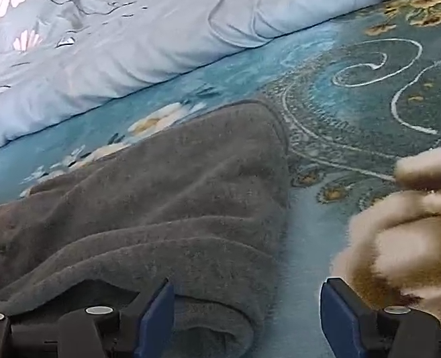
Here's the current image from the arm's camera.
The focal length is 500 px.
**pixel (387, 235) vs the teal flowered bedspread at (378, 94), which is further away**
The teal flowered bedspread at (378, 94).

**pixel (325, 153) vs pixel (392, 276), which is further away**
Pixel (325, 153).

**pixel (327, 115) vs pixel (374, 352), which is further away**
Pixel (327, 115).

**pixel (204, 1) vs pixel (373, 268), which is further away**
Pixel (204, 1).

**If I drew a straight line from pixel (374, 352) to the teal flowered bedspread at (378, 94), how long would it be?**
Approximately 10.8 inches.

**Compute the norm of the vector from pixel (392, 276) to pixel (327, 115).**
Approximately 6.6 inches.

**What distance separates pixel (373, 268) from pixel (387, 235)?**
Approximately 0.8 inches.

